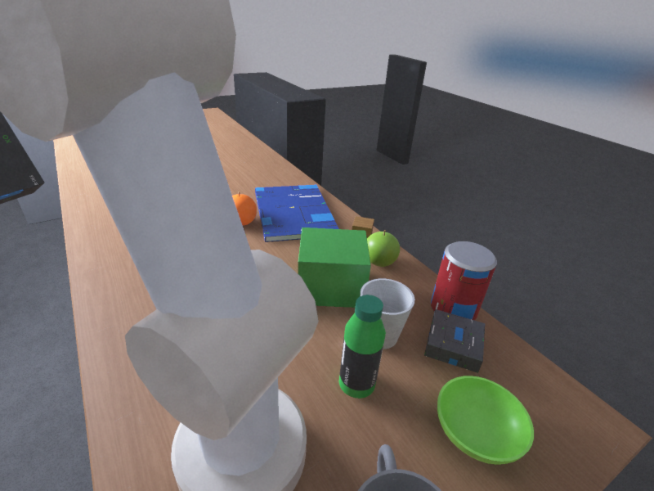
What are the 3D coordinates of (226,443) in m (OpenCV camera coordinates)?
(-0.087, 0.171, 0.332)

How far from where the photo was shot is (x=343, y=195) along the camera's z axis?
2.632 meters

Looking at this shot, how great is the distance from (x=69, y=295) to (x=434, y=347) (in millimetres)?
1712

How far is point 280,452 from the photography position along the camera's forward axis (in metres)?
0.382

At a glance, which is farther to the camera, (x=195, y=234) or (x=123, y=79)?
(x=195, y=234)

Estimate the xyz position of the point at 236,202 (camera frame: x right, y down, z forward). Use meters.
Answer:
(-0.178, -0.085, 0.762)

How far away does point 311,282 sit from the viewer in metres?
0.585

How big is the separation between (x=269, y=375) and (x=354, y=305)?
337mm

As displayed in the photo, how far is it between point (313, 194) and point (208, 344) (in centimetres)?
68.9

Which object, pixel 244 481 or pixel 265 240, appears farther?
pixel 265 240

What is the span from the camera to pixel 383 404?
47.2cm

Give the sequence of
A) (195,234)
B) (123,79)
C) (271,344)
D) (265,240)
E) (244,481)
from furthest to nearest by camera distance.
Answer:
(265,240) → (244,481) → (271,344) → (195,234) → (123,79)

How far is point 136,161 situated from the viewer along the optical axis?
0.219 meters

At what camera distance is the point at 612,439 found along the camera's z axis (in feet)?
1.479

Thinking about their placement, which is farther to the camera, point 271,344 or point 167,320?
point 271,344

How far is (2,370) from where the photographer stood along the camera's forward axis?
1344mm

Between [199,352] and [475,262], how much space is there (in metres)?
0.419

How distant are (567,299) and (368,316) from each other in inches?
71.53

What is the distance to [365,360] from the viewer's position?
1.437 feet

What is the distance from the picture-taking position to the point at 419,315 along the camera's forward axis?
1.991ft

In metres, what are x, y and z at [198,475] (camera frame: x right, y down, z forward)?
(-0.120, 0.214, 0.359)

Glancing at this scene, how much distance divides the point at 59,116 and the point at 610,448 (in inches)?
23.56

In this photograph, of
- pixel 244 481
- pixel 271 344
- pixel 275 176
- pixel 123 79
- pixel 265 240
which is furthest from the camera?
pixel 275 176
